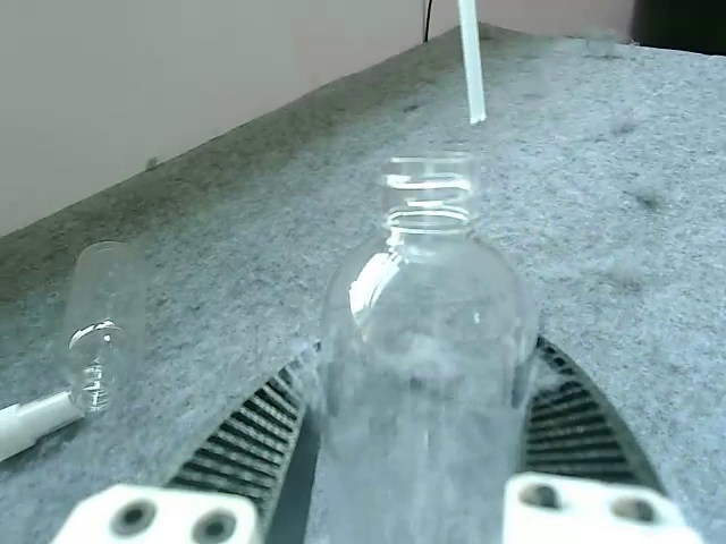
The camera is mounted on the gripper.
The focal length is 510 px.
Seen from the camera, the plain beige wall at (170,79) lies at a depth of 45.5 cm.
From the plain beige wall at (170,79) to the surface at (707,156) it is 43.8 cm.
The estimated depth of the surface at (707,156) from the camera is 37.5 cm.
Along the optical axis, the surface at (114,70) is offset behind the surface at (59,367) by 12.8 cm.
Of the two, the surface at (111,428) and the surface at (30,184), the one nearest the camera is the surface at (111,428).
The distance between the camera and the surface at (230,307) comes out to 31.2 cm.
